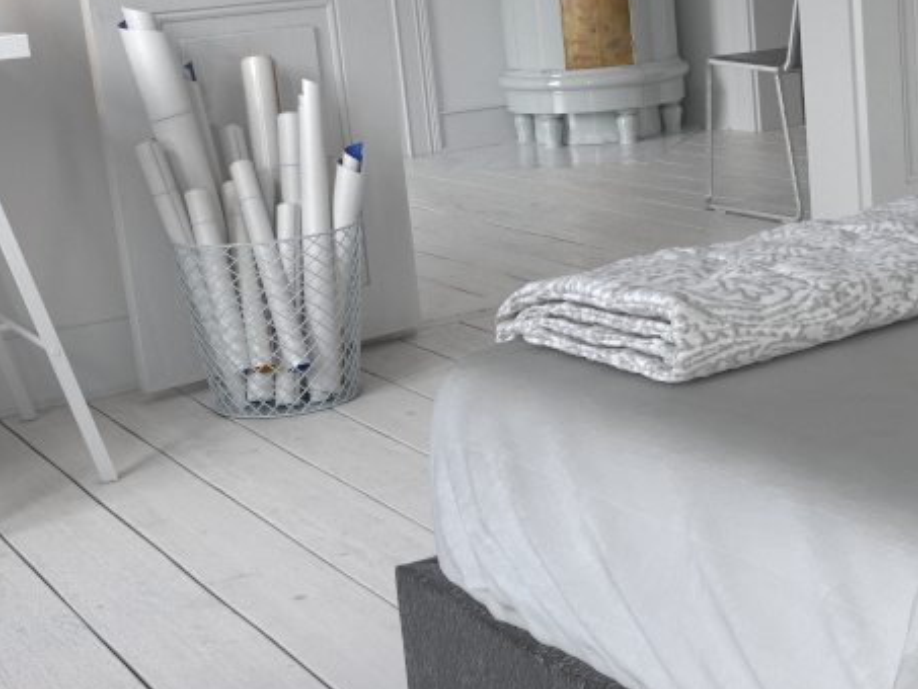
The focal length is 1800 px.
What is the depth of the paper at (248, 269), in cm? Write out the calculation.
Edge pixels: (231, 181), (261, 378)
Real span ≈ 39.1 cm
Span in pixels = √((261 - 231)² + (378 - 181)²) = 199 px
Depth = focal length × real span / span in pixels = 1800 × 39.1 / 199 = 353.7 cm
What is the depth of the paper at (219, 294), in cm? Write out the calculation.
Edge pixels: (198, 187), (243, 380)
Real span ≈ 38.4 cm
Span in pixels = √((243 - 198)² + (380 - 187)²) = 198 px
Depth = focal length × real span / span in pixels = 1800 × 38.4 / 198 = 349.1 cm
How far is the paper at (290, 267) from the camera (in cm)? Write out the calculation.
Edge pixels: (286, 202), (293, 405)
Real span ≈ 40.2 cm
Span in pixels = √((293 - 286)² + (405 - 202)²) = 203 px
Depth = focal length × real span / span in pixels = 1800 × 40.2 / 203 = 356.5 cm
